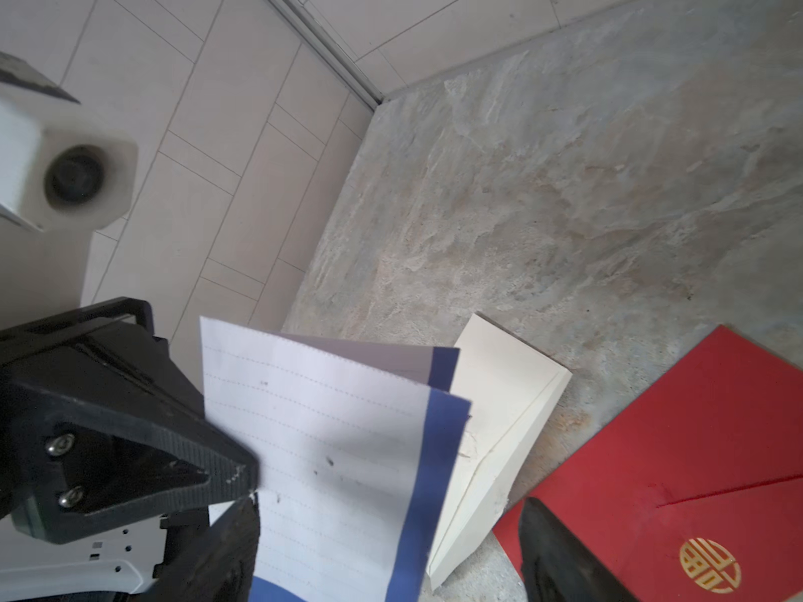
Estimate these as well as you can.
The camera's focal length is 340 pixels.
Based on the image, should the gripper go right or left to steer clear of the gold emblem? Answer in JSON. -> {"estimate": "left"}
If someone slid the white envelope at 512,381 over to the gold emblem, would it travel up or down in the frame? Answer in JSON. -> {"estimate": "down"}
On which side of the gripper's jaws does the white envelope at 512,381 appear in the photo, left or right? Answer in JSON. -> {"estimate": "right"}
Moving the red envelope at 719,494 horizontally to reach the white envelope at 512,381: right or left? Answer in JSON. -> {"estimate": "left"}
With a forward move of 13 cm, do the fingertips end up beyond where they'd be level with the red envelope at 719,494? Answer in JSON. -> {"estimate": true}
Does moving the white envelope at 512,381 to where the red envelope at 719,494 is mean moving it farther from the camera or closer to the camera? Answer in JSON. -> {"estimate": "closer"}
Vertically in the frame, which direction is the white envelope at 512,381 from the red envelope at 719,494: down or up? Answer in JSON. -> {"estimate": "up"}
